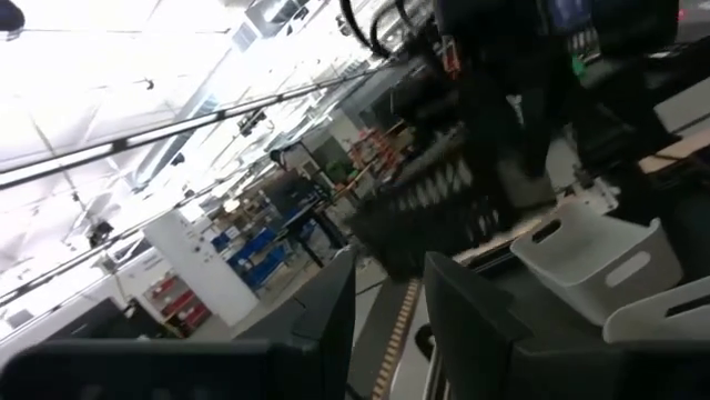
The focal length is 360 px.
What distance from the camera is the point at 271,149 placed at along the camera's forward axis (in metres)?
5.299

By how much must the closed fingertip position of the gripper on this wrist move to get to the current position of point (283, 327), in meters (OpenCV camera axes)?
(-0.023, 0.002, -0.048)

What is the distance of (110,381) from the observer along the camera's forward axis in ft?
0.116

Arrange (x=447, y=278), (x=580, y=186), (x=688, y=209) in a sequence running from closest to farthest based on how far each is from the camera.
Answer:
1. (x=447, y=278)
2. (x=688, y=209)
3. (x=580, y=186)

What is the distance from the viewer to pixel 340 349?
0.231 ft

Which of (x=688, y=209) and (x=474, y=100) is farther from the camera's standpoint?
(x=688, y=209)

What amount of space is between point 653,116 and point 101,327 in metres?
3.381

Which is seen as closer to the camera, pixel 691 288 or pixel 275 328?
pixel 275 328

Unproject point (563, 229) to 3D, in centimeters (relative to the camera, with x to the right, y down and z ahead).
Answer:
(35.4, 4.5, 61.7)

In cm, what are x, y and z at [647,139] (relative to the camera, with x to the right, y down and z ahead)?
(70.7, -15.6, 86.9)

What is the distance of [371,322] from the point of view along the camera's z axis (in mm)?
2932

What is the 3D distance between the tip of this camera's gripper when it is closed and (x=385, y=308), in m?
2.990

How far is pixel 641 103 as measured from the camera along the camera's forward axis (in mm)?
850

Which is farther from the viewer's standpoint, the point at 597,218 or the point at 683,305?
the point at 597,218

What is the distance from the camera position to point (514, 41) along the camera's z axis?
244 mm

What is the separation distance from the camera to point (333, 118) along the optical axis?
5323 millimetres

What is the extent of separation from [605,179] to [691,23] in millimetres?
624

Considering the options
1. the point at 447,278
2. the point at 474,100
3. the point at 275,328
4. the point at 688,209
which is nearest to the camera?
the point at 275,328

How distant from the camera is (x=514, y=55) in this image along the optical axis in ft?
0.798

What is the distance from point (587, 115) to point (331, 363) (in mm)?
644

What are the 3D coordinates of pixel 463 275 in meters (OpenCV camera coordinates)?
(0.025, 0.017, 0.087)

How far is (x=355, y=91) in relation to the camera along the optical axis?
17.448ft

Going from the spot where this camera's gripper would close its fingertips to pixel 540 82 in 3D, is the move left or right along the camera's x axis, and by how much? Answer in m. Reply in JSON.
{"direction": "right", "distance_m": 0.114}

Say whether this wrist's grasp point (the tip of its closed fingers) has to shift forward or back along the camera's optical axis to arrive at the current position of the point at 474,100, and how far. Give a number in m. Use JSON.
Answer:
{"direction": "forward", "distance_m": 0.142}

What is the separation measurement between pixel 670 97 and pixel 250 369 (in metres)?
1.114

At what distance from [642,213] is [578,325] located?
23.6 cm
